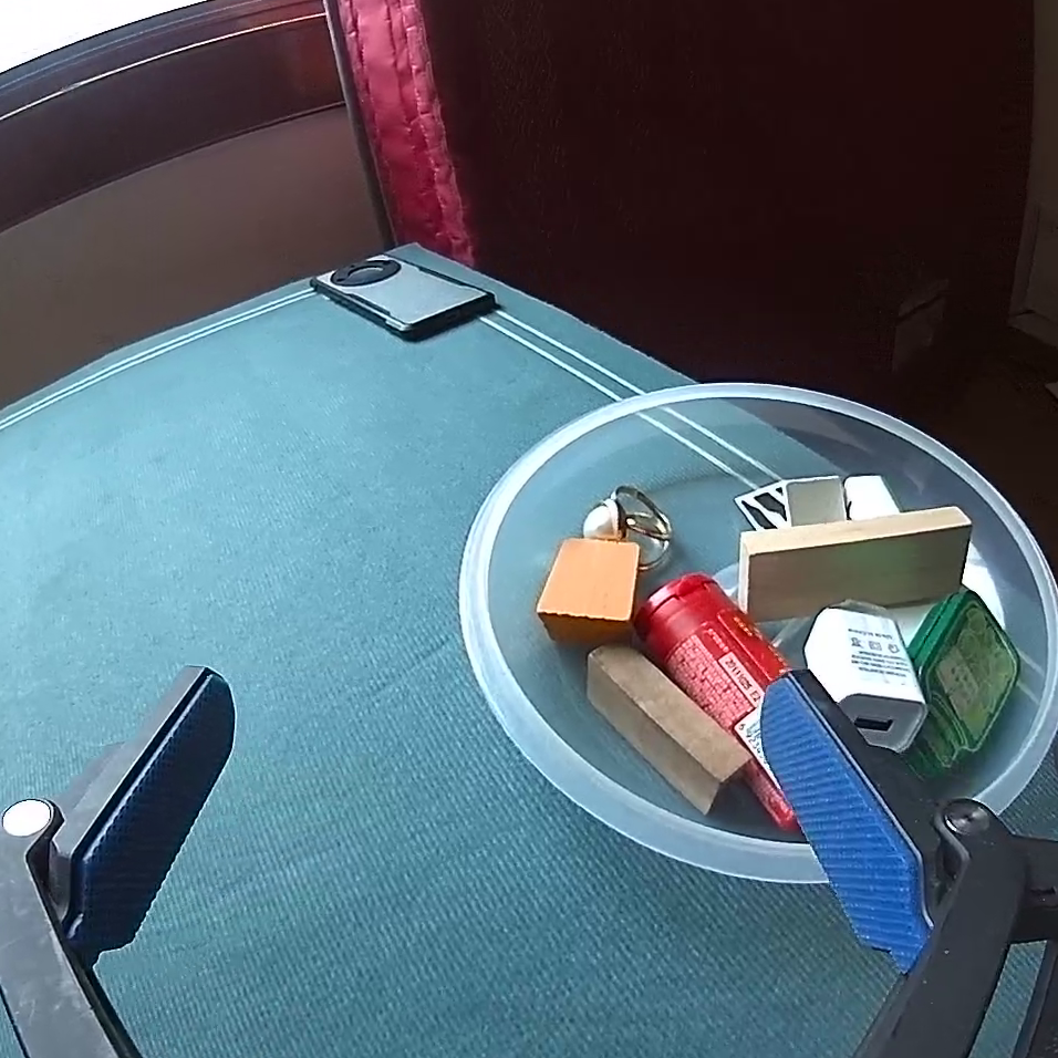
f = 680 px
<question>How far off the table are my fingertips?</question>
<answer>The drop is 9.5 cm.</answer>
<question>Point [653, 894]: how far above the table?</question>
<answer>Its height is 0.0 cm.</answer>
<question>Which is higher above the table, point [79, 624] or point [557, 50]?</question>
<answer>It's point [557, 50].</answer>
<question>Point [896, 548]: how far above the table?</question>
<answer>Its height is 4.1 cm.</answer>
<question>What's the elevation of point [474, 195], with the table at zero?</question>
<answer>Its height is 5.7 cm.</answer>
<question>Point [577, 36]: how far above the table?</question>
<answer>Its height is 18.1 cm.</answer>
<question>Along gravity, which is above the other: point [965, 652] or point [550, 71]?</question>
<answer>Point [550, 71] is higher.</answer>
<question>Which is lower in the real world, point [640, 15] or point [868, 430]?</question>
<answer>Point [868, 430] is lower.</answer>
